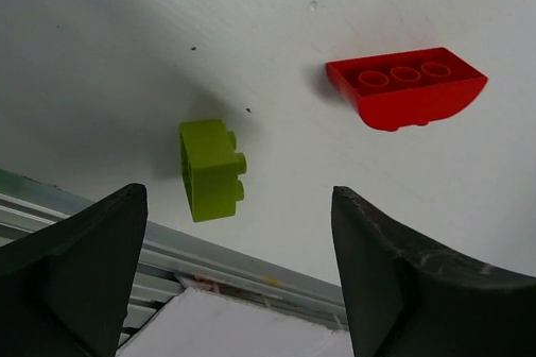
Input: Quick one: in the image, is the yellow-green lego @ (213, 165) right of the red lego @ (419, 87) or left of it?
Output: left
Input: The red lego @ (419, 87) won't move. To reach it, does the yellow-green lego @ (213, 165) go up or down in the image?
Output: up
